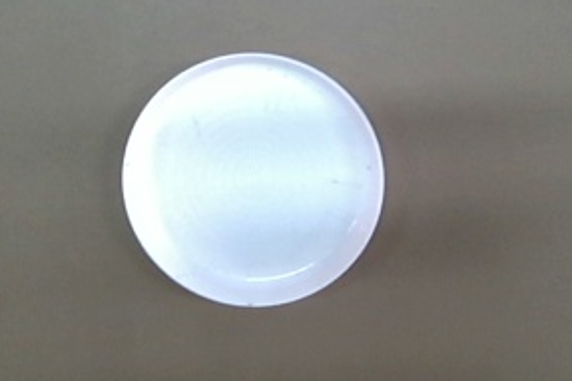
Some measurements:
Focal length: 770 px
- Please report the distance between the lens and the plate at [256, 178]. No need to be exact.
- It's about 56 centimeters away.
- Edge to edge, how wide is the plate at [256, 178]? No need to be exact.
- About 19 centimeters across.
